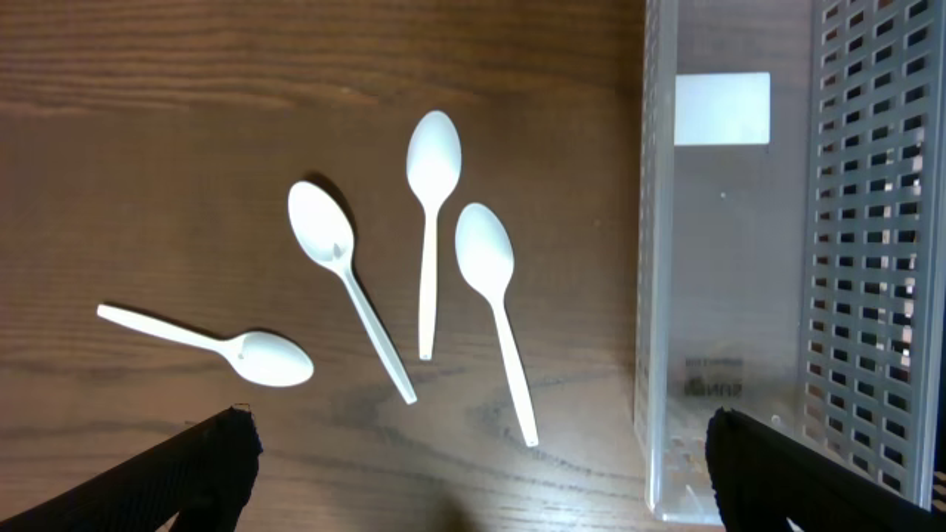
Question: Tell me the sideways distance I'd have to cover to line up with the white plastic utensil at pixel 435,157. Roughly is fine.
Answer: 0.03 m to the left or so.

Question: In this image, is the spoon at pixel 484,249 less than 0.13 m from the tips of the fingers?
Answer: No

Question: How much reach is still needed along the approach axis to get level with the white plastic utensil at pixel 435,157? Roughly is fine.
Answer: About 0.25 m along the axis.

